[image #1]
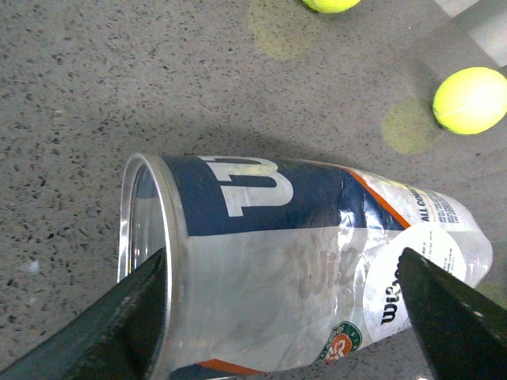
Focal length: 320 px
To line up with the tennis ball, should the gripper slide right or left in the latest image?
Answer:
Right
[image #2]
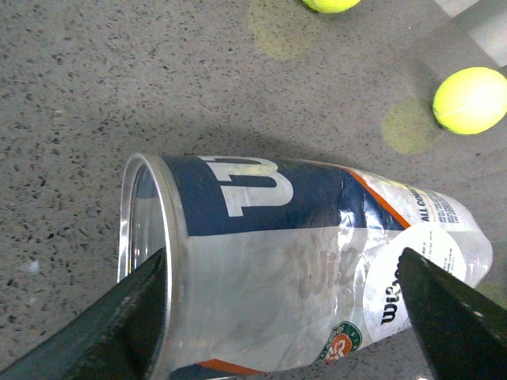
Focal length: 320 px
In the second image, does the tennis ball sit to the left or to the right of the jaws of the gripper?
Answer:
Right
